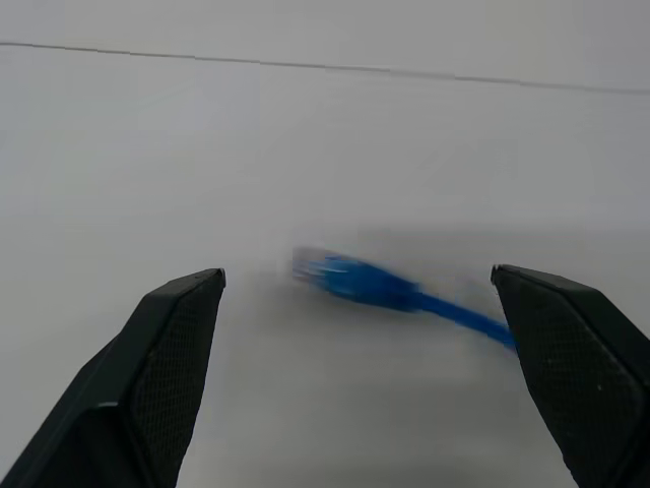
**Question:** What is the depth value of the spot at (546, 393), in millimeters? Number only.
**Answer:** 78

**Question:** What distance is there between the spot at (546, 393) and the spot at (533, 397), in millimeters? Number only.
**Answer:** 6

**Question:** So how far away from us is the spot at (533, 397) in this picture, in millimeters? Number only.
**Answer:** 83

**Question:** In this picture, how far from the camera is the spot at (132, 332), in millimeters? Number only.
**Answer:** 66

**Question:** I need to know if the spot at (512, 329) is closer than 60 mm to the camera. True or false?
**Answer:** False.

